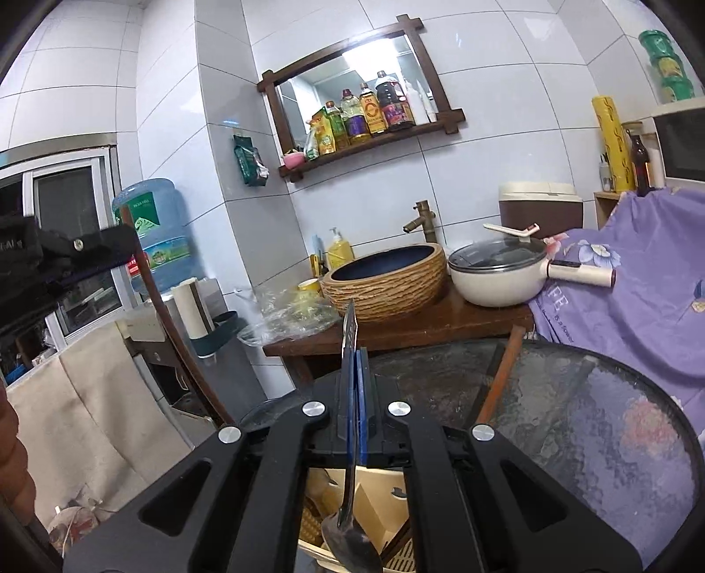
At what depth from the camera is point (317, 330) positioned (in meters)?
0.82

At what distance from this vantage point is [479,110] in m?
0.79

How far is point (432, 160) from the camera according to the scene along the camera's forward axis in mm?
917

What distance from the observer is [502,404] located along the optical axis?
0.34m

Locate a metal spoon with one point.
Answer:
(347, 519)

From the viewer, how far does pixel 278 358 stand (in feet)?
3.04

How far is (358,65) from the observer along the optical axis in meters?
0.85

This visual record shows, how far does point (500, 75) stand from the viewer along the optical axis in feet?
2.27

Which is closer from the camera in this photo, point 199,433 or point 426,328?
point 426,328

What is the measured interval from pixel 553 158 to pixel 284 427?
1166mm

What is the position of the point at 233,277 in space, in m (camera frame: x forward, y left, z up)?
(0.868, 0.406, 0.027)

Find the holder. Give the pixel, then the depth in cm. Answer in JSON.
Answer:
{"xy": [374, 498], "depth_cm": 16.2}

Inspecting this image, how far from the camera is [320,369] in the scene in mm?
869

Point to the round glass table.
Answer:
(594, 419)

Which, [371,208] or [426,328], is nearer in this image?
[426,328]

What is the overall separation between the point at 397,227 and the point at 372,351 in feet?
1.78

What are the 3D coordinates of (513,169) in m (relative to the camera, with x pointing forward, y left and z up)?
(0.822, -0.607, 0.436)

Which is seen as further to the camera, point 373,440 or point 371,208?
point 371,208

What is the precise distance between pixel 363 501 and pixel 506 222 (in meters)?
0.85

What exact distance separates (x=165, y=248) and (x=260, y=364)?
1.822 ft
